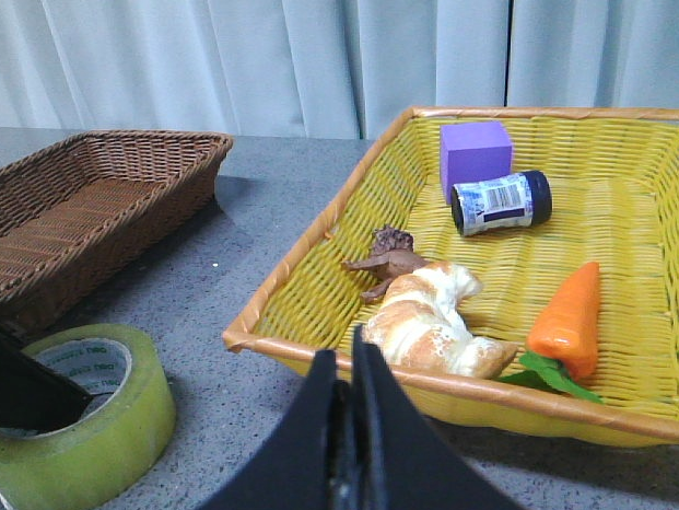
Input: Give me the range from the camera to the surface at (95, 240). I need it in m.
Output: about 0.436 m
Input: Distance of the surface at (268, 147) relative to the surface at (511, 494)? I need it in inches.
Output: about 23.0 in
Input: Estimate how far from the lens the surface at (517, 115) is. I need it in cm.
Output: about 54.7 cm
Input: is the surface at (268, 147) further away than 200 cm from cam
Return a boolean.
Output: false
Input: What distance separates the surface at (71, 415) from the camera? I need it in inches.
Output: about 12.6 in
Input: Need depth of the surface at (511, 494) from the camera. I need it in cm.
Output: about 28.7 cm
